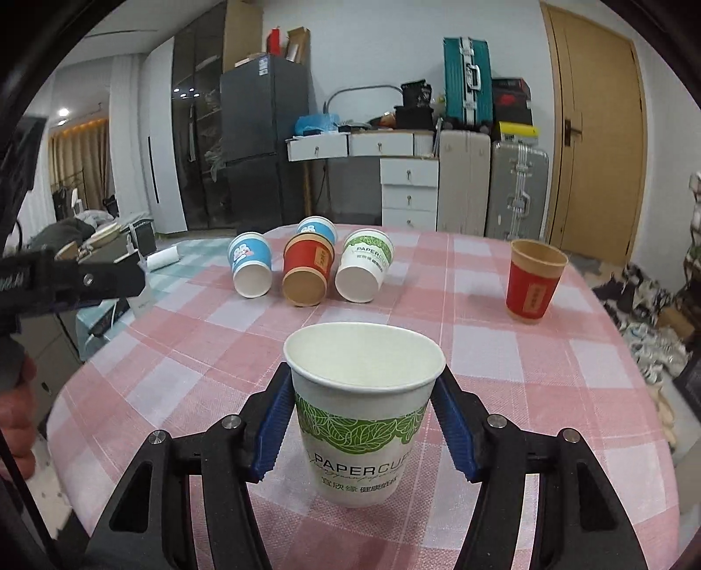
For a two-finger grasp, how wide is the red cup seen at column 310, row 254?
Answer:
5.9 cm.
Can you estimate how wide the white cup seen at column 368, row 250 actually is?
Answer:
5.7 cm.
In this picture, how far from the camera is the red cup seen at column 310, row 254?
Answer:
32.7 cm.
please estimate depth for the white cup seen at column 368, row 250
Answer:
32.8 cm.
